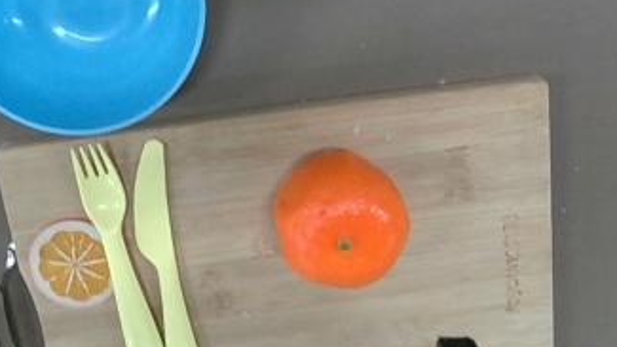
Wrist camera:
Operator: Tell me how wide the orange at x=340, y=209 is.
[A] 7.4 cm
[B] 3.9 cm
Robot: A
